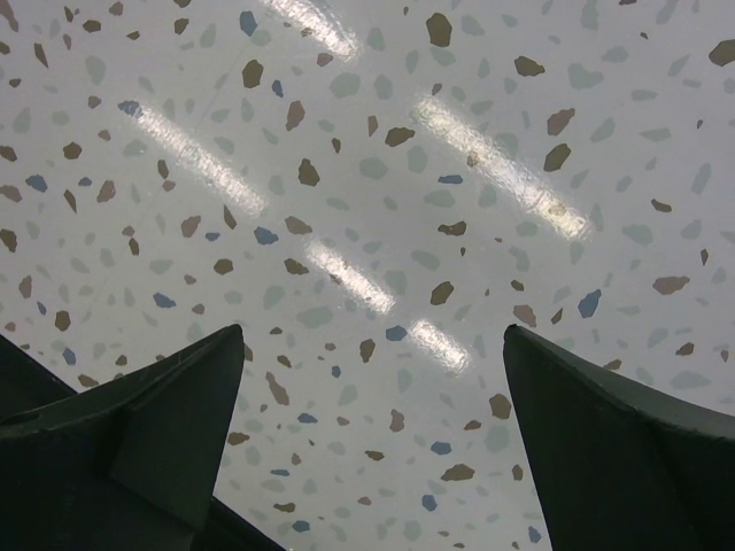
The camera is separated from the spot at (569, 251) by 0.309 meters.
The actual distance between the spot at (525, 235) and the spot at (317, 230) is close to 0.147 meters.
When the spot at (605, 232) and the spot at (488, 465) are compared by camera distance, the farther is the spot at (488, 465).
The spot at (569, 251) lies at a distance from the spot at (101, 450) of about 0.299 meters.
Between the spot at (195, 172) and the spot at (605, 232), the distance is 0.294 meters.
